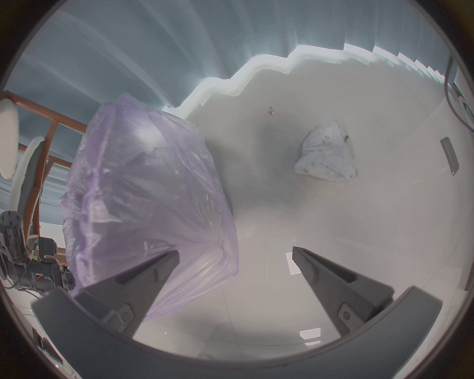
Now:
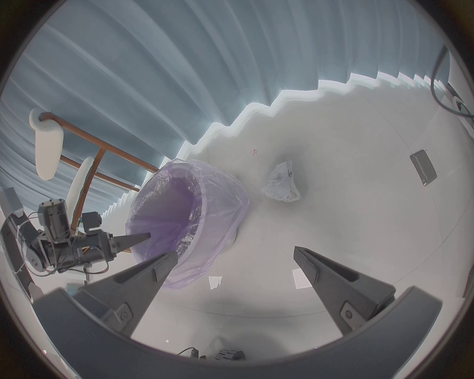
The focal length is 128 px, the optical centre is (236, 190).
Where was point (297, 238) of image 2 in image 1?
[350, 240]
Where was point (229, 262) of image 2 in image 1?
[243, 281]
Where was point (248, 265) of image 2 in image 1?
[274, 285]
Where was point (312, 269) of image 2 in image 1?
on the gripper
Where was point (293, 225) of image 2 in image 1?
[345, 220]
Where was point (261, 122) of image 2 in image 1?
[274, 76]
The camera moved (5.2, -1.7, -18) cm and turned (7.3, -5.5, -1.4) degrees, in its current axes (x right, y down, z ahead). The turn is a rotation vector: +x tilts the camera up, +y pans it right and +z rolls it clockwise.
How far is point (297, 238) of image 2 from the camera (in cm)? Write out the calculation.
Same point in image 1: (350, 240)
Lens distortion: too large to triangulate
Depth: about 32.1 cm
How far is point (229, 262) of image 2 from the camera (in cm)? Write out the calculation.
Same point in image 1: (243, 281)
Lens distortion: too large to triangulate
Depth: about 38.1 cm
